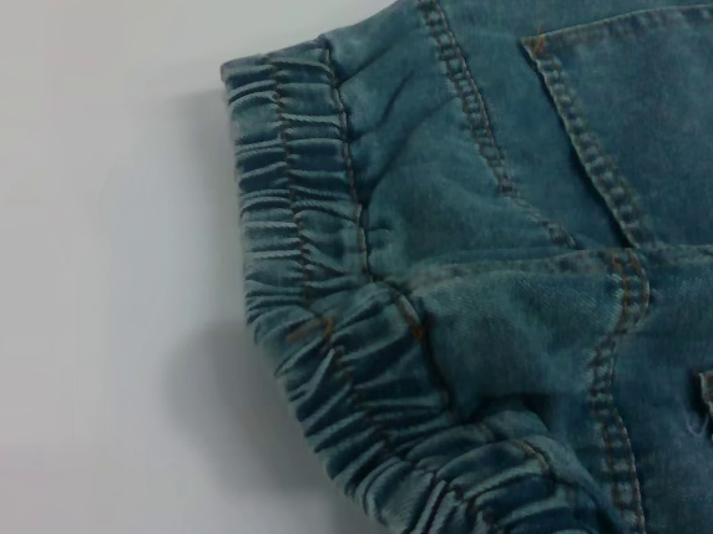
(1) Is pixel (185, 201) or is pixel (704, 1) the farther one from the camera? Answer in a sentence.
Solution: Pixel (704, 1) is the more distant one.
